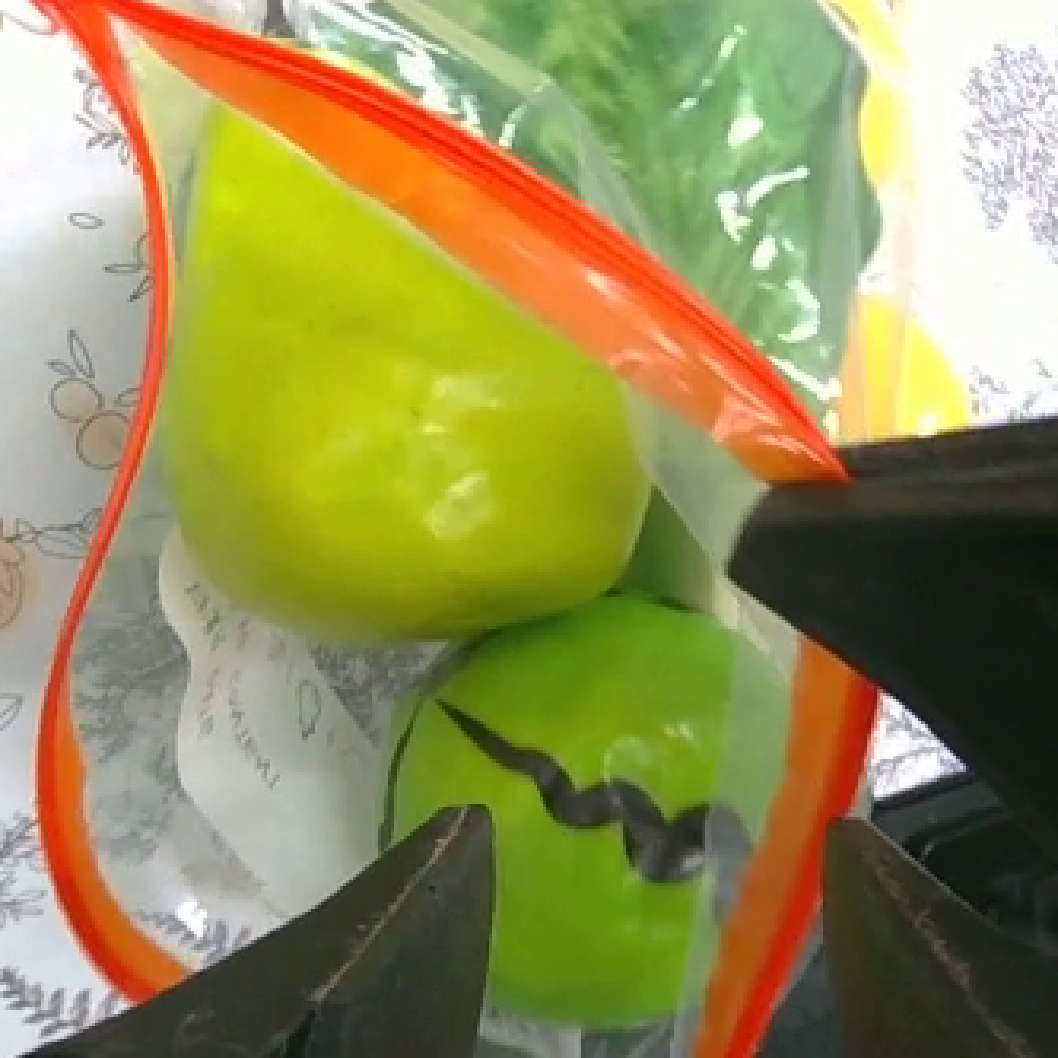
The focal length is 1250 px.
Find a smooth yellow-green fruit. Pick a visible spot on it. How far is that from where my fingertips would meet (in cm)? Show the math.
Where the fingertips would meet: at (653, 845), depth ≈ 14.9 cm
Smooth yellow-green fruit: at (405, 462), depth ≈ 17.4 cm
Forward = object depth - fingertip depth = 17.4 - 14.9 = 2.5 cm
Right of the fingertips ≈ -3.5 cm
Down from the fingertips ≈ -5.0 cm
Total distance = √(forward² + right² + down²) = √(2.5² + (-3.5)² + (-5.0)²) = 6.6 cm
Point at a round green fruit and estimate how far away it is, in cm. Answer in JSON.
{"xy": [614, 729], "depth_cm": 19.6}
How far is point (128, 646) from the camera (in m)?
0.276
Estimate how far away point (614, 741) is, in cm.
19.6
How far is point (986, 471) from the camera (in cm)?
12.9
